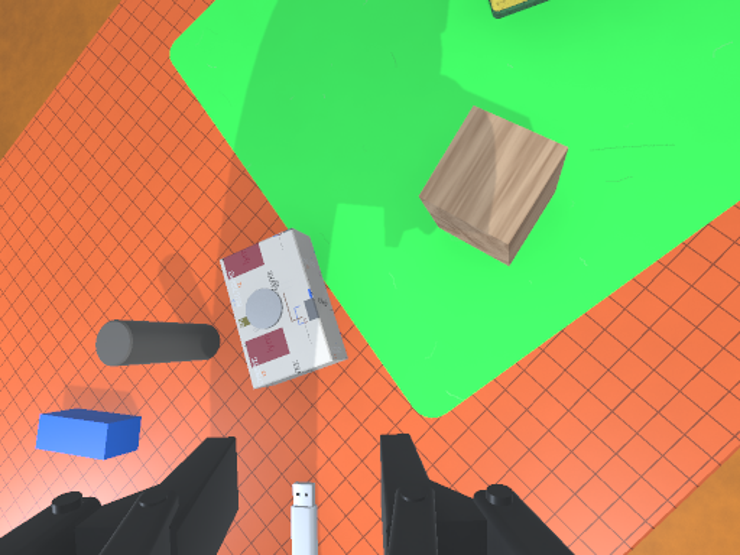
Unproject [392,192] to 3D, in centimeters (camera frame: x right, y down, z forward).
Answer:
(1.4, -5.1, 28.0)

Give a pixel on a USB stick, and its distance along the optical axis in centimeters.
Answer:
(304,519), 26.1 centimeters

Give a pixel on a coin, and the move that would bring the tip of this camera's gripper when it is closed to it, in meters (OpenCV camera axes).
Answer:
(263, 308), offset (-0.045, -0.030, 0.149)

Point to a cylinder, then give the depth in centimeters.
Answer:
(155, 343), 24.6 centimeters

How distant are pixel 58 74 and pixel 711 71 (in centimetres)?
184.2

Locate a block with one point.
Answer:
(493, 184)

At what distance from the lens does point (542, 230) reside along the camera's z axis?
0.825 feet

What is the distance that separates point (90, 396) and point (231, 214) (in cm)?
16.5

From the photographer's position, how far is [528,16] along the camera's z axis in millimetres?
269

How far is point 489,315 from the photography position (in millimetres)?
254

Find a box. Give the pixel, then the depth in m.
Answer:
[301, 317], 0.258 m

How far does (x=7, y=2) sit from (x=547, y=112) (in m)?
2.145

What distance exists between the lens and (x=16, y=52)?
5.219 ft

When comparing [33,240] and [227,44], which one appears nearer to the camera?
[227,44]

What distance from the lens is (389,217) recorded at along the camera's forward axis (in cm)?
27.8

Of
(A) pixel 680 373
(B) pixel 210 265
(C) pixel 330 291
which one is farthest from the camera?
(B) pixel 210 265

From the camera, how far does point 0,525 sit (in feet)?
1.100

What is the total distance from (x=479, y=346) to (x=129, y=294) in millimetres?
244

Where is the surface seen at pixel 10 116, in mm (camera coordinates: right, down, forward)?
(-1212, -544, 1559)

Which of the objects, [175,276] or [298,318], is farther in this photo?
[175,276]

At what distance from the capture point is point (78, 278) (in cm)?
34.3

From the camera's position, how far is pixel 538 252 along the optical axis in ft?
0.823
